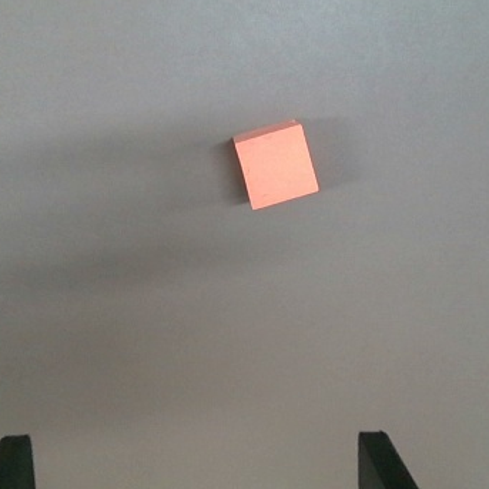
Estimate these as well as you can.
**Question:** how much do we translate the arm in the plane perpendicular to the gripper's axis to target the orange block at (277, 166)
Use a full sentence.
**Answer:** To line the gripper up with the orange block at (277, 166), it should move 51 mm to the right and 87 mm up.

**Question:** How far forward is the orange block at (277, 166), measured from the fingertips along where the gripper points? Use a full sentence.
**Answer:** To be level with the orange block at (277, 166), the gripper must still advance 311 mm.

